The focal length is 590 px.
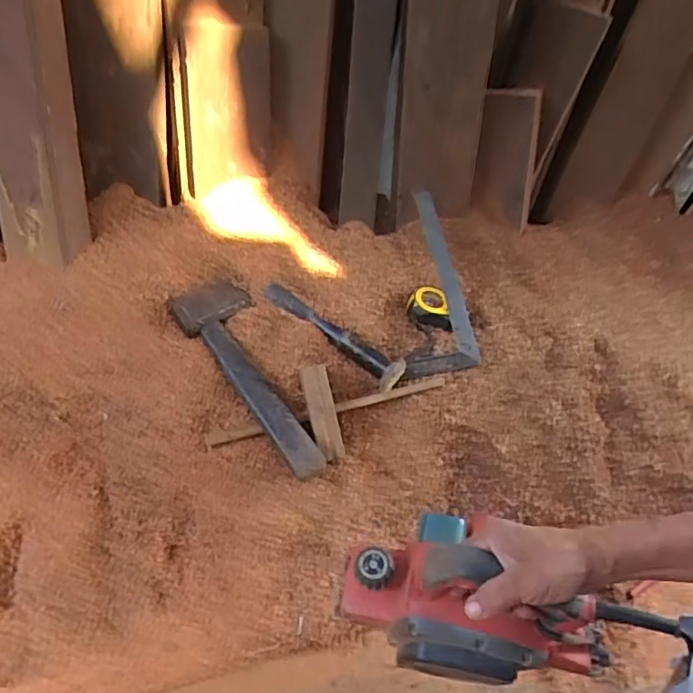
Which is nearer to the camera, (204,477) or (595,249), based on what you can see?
(204,477)

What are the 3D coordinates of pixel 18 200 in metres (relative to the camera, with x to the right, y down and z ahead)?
(-0.470, -0.210, 0.842)

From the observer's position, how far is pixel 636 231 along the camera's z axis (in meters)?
1.206

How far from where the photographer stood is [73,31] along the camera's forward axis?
75.2cm

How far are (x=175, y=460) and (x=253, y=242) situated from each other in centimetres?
36.6

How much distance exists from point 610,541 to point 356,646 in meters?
0.346

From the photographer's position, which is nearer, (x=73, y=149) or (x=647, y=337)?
(x=73, y=149)

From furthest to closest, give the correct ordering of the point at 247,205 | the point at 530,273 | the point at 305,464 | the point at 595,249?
1. the point at 595,249
2. the point at 530,273
3. the point at 247,205
4. the point at 305,464

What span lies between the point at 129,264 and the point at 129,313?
0.077m

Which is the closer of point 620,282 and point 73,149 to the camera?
point 73,149

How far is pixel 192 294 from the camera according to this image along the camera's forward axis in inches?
33.92

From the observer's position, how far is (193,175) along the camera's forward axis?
90.4 cm

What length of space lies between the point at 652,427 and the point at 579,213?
50.3cm

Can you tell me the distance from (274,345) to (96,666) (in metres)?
0.445

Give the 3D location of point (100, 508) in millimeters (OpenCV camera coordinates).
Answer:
(-330, 217, 795)

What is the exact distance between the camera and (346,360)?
0.866m

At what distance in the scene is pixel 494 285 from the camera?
3.321 ft

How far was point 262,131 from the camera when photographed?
0.928 meters

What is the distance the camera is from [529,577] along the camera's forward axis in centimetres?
52.2

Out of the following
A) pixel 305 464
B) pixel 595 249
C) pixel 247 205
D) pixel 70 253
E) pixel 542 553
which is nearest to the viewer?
pixel 542 553

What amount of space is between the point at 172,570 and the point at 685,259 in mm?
1106

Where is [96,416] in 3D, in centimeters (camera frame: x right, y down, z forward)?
(-34.8, 9.7, 82.2)

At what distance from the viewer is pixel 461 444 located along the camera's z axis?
85.2 cm
